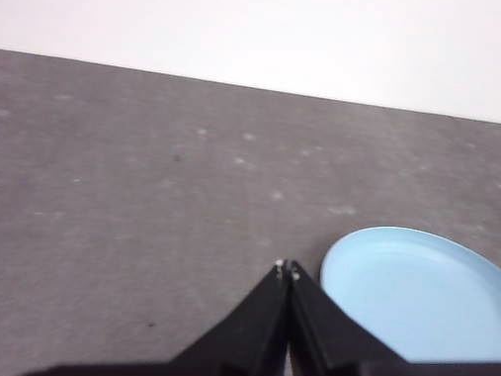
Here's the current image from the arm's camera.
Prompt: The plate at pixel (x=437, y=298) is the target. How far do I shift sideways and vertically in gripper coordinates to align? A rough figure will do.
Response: right 14 centimeters, down 17 centimeters

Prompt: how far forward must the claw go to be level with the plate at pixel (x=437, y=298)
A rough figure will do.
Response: 24 centimeters

